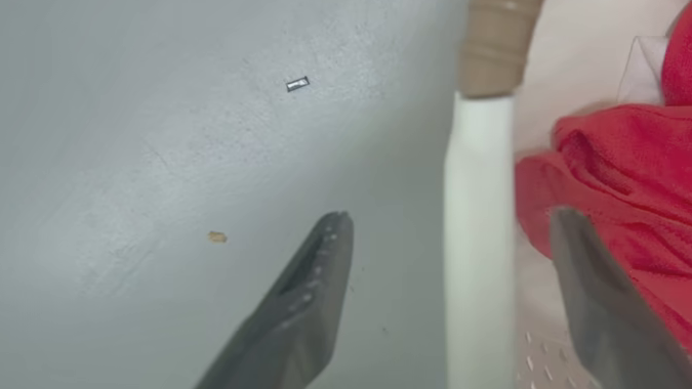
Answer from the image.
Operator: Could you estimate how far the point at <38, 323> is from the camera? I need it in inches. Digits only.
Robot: 10.8
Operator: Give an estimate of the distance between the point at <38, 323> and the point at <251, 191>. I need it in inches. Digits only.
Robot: 4.8
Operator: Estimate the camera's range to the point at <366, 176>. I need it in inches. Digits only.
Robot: 9.5
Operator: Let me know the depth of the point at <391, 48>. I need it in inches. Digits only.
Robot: 9.0
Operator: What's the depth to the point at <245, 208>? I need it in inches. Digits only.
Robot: 9.9
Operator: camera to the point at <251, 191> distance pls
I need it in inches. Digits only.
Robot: 9.8
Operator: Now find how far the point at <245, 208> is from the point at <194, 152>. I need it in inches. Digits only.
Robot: 1.3
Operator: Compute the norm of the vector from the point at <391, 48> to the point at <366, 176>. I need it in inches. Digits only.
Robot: 2.4
